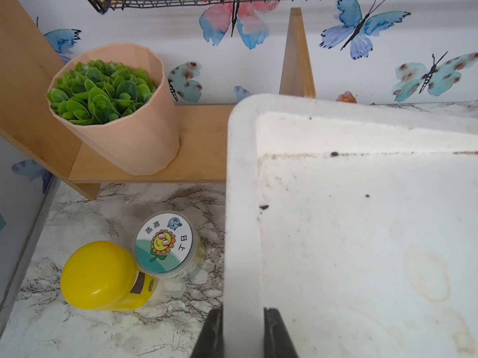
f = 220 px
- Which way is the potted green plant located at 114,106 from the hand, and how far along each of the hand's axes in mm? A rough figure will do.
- left 137 mm, up 59 mm, forward 192 mm
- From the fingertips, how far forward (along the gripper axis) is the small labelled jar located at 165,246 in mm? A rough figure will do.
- 161 mm
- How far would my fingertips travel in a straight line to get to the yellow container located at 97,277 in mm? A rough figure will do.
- 218 mm
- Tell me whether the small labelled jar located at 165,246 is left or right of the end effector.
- left
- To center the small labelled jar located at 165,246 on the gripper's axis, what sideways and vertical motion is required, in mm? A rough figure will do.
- left 95 mm, down 97 mm
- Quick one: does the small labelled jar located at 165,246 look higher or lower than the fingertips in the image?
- higher
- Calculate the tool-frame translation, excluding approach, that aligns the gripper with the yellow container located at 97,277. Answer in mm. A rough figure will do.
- left 157 mm, down 99 mm
